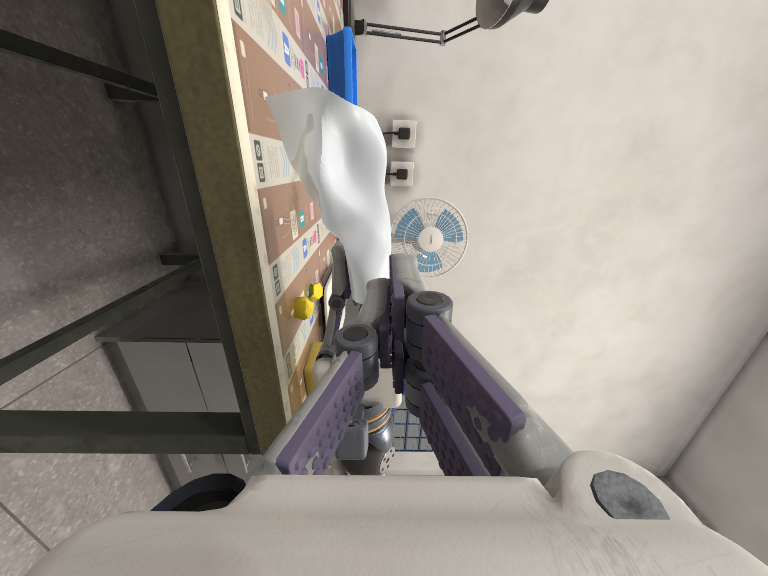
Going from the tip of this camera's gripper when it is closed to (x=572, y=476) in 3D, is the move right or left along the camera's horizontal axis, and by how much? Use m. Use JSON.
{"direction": "right", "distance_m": 0.022}

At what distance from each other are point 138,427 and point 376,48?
45.12 inches

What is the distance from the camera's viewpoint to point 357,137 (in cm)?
20.7

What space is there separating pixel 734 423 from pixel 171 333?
271.1 cm

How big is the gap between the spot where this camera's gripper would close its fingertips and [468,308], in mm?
1233

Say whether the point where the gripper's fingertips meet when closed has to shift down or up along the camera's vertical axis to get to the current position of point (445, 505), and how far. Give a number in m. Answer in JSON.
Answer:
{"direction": "down", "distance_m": 0.019}

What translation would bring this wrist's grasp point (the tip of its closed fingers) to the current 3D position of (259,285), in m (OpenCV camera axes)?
(-0.111, -0.012, 0.105)

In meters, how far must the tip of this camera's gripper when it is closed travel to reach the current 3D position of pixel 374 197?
0.115

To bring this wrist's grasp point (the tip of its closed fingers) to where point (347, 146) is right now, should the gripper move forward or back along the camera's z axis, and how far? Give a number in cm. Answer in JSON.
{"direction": "forward", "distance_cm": 8.0}

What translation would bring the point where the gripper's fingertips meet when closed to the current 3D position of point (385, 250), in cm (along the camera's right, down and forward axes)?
(-0.2, -3.8, 7.4)

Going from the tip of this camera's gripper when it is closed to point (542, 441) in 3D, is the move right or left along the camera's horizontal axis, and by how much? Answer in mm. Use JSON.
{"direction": "right", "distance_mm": 24}

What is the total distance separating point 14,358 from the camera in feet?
1.649

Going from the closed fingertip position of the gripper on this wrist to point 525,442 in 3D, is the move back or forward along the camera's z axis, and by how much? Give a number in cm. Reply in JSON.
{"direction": "back", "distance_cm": 8.2}

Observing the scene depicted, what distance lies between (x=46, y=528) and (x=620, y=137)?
6.960ft

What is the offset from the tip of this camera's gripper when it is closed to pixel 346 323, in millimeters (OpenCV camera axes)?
(-130, 110, 788)

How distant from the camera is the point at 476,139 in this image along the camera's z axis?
1.004 metres

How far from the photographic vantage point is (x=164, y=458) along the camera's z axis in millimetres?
1075

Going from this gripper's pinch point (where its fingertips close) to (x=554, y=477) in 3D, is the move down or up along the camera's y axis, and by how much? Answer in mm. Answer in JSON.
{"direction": "down", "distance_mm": 18}

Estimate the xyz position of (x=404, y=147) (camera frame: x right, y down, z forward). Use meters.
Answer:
(0.073, -0.503, 0.978)

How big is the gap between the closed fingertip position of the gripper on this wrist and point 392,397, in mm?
161
